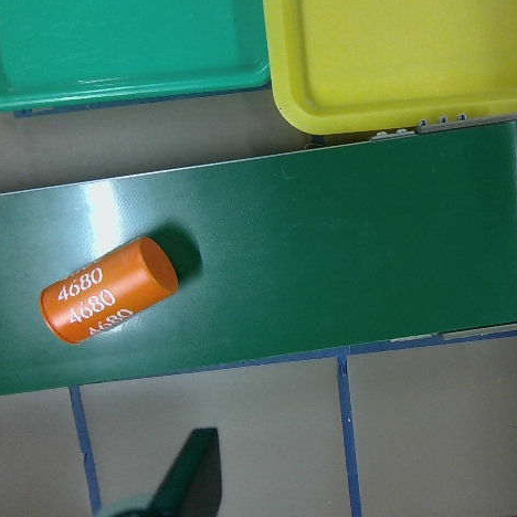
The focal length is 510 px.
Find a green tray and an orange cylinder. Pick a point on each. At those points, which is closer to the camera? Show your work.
Green tray: at (59, 46), depth ≈ 41.7 cm
Orange cylinder: at (135, 276), depth ≈ 35.5 cm
Compare the depths: 35.5 < 41.7
Closer: orange cylinder
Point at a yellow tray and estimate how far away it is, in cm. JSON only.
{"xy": [366, 57], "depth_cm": 42.6}
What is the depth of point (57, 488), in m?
0.489
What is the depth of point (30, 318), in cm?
38.9
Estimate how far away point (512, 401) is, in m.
0.485
